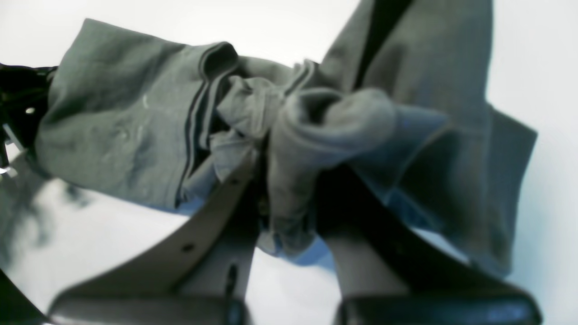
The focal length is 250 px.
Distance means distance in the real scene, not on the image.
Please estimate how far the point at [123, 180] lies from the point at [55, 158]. roughly 7.4 cm
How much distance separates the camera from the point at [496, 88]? 20.9 cm or so.
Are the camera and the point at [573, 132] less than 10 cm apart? No
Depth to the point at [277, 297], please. I'd estimate 19.5 cm.
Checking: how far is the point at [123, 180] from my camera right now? It's roughly 19.4 cm from the lens.
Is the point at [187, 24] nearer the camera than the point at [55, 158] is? No
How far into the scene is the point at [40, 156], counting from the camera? It's 21.5 cm away.
